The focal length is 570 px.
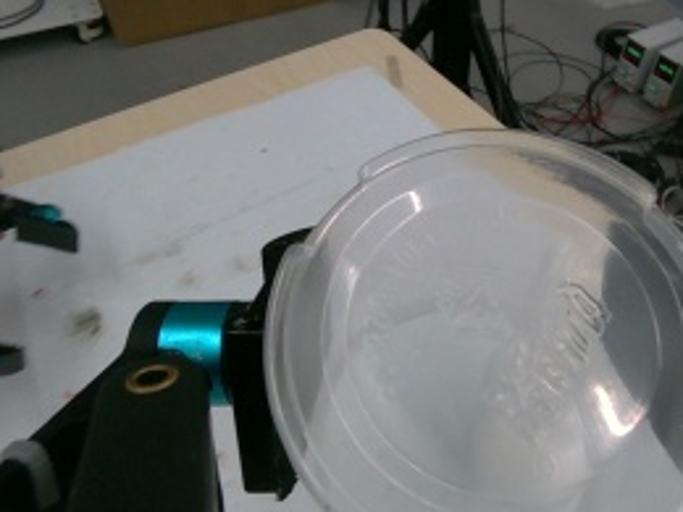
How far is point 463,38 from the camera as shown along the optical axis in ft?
4.58

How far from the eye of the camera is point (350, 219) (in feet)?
0.29

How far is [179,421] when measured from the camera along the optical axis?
6.8 cm

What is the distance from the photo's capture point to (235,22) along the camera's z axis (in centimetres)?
190.9

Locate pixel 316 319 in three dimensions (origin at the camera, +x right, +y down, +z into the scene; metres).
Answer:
(-0.003, 0.009, 0.086)

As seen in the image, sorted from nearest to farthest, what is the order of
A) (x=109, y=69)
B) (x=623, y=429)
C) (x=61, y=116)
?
(x=623, y=429) < (x=61, y=116) < (x=109, y=69)

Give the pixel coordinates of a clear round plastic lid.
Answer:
(500, 350)

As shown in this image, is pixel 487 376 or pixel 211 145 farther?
pixel 211 145

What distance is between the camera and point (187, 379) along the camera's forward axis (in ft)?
0.25

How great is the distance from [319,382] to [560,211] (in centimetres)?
4.5

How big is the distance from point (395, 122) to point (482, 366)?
490 millimetres

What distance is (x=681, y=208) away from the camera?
128.1 centimetres

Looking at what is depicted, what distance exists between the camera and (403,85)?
24.23 inches

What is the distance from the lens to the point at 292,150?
53.2cm

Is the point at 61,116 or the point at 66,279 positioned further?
the point at 61,116

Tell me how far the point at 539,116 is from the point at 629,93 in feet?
1.00

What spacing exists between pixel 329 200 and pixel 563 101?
4.478 ft

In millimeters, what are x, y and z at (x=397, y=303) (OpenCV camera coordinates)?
(9, 7, 86)
